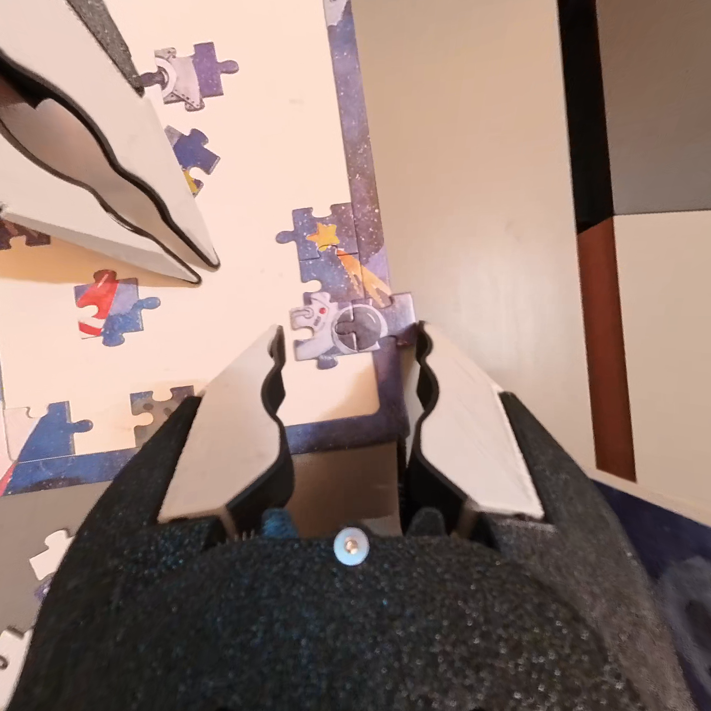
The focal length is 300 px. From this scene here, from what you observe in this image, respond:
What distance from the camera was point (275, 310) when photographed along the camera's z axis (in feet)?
0.507

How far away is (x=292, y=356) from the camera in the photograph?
15.4 cm

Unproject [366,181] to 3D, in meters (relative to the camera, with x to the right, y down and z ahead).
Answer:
(0.006, -0.092, 0.157)

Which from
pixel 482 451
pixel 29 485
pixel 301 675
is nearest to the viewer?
pixel 301 675

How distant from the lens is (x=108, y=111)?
102 millimetres

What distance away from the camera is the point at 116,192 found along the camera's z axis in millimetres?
154

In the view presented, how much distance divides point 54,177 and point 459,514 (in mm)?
161

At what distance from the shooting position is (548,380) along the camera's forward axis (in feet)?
0.512

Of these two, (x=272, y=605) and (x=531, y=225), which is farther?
(x=531, y=225)

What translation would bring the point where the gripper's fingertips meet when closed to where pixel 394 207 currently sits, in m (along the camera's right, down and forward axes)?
(0.021, -0.062, 0.005)

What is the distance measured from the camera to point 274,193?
0.512 feet

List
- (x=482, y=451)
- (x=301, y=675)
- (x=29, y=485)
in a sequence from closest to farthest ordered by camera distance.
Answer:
(x=301, y=675) < (x=482, y=451) < (x=29, y=485)

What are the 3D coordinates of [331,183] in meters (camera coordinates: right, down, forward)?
(-0.013, -0.090, 0.157)

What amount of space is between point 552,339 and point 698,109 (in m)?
0.148

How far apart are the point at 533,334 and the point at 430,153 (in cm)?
11.0

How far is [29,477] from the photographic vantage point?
0.489ft

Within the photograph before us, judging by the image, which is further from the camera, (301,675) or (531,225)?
(531,225)

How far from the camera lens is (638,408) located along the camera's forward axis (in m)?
0.156

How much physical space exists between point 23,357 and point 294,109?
18.9cm

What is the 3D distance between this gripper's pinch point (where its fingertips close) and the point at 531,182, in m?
0.122

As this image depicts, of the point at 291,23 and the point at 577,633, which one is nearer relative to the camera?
the point at 577,633

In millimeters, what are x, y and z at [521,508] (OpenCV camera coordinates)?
(34, 31, 61)

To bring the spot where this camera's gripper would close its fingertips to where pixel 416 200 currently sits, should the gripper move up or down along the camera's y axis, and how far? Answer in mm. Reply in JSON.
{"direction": "up", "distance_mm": 66}

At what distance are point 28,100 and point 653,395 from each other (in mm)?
302

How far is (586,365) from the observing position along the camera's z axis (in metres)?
0.160

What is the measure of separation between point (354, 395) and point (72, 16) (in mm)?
163

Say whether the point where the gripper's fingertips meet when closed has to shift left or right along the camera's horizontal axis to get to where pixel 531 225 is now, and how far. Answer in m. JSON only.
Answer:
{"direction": "right", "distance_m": 0.094}
